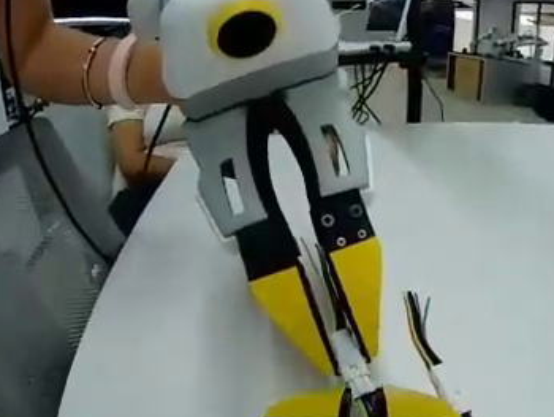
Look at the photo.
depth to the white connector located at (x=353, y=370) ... 0.12 m
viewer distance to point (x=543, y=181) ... 0.33 m
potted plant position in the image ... not in frame
